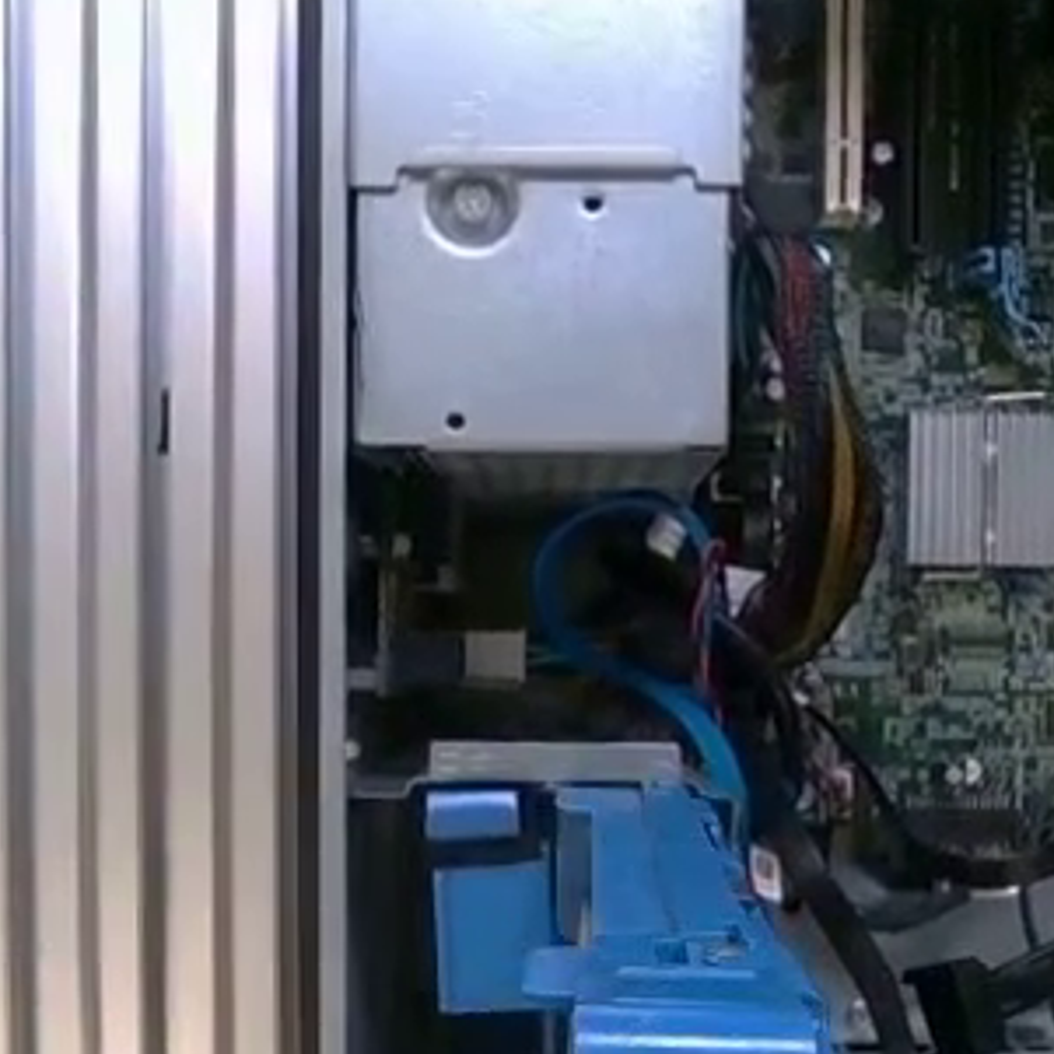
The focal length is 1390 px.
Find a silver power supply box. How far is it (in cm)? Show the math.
Position in the image: (544, 131)
Endpoints: (351, 169), (740, 169)
Span in pixels = 740 − 351 = 389 px
Actual span ≈ 6.4 cm
Depth = focal length × actual span / span in pixels = 1390 × 6.4 / 389 = 22.9 cm
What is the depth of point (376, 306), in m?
0.230
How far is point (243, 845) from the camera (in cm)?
40.2
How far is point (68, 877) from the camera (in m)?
0.402
